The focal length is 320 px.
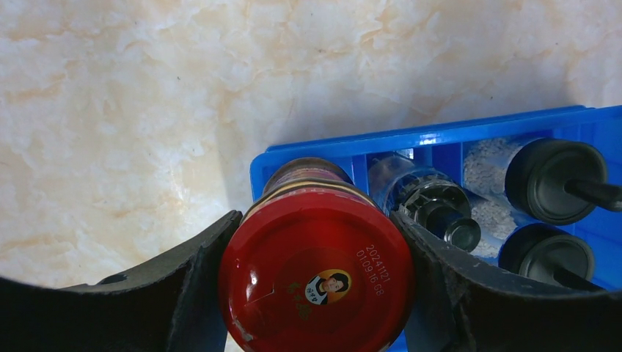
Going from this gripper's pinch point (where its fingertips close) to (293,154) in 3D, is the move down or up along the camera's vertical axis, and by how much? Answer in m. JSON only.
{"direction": "up", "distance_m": 0.035}

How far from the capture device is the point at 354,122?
0.317 m

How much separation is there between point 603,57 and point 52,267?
1.991 feet

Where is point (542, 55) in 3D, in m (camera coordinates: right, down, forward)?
(0.229, -0.122, 0.316)

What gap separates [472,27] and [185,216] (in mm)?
341

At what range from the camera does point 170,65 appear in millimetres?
292

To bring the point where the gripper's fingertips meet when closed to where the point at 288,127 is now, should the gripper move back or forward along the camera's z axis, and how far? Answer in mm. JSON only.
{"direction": "forward", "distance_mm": 163}

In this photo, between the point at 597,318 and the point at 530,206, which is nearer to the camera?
the point at 597,318

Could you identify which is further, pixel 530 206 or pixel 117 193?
pixel 117 193

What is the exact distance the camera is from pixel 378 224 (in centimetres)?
10.2

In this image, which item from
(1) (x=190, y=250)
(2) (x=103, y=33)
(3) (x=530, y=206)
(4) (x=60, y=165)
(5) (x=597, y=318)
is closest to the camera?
(5) (x=597, y=318)

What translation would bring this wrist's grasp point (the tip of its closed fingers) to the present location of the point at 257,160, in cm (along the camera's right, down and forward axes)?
(-4.3, -3.0, 8.4)

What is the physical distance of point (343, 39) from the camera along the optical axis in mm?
299

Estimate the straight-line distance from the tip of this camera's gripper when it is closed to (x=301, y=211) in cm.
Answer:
5.0

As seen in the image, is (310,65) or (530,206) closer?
(530,206)

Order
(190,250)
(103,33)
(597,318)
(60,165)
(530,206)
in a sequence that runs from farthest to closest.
(60,165), (103,33), (530,206), (190,250), (597,318)

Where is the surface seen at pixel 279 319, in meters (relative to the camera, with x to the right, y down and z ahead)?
(-0.012, 0.046, 0.102)

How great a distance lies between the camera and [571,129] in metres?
0.306

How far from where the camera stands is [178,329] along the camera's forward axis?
0.072 m

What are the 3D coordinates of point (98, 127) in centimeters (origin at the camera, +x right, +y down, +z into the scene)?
(-20.7, -4.6, 29.9)

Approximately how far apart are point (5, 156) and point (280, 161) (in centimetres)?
27.6

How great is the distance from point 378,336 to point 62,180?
340 millimetres

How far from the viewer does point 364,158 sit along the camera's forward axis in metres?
0.262

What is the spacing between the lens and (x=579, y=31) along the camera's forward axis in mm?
314

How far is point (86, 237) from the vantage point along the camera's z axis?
32.0 centimetres

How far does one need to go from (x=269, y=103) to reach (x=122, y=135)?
14.5cm

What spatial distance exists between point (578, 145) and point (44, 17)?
44.2 cm
